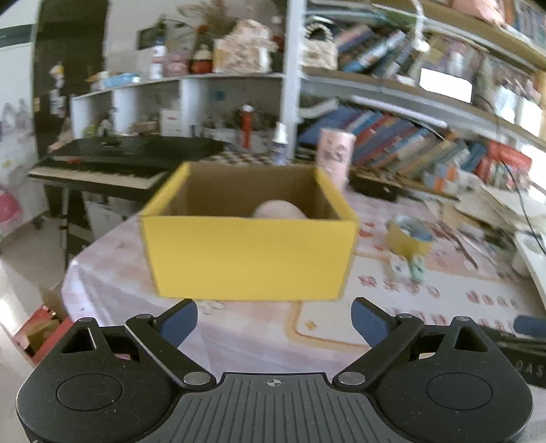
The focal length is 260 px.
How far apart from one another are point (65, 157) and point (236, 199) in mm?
953

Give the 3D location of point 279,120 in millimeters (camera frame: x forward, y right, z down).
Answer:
(993, 24, -402)

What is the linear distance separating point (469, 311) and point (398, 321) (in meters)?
0.347

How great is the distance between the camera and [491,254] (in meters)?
0.458

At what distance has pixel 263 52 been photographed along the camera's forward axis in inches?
26.01

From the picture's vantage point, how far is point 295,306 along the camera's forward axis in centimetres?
31.8

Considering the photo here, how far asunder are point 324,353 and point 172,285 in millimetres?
195

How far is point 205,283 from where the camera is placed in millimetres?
301

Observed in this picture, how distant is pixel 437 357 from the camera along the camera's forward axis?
0.058 m

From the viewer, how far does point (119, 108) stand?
97.6 centimetres

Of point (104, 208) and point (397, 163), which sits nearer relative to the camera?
point (397, 163)

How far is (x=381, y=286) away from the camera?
362 millimetres

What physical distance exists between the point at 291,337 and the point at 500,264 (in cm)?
51.6

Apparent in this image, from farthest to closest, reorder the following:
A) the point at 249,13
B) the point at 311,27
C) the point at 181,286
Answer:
1. the point at 249,13
2. the point at 311,27
3. the point at 181,286

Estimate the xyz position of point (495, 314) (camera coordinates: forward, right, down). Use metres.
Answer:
(0.295, 0.366, 0.145)

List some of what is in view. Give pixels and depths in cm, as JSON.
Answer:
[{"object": "yellow cardboard box", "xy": [250, 257], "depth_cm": 28.6}, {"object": "tape roll", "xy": [409, 237], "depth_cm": 41.2}, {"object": "keyboard piano", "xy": [108, 167], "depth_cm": 76.2}]

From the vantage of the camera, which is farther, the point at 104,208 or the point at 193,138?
the point at 104,208

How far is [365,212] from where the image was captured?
593 mm
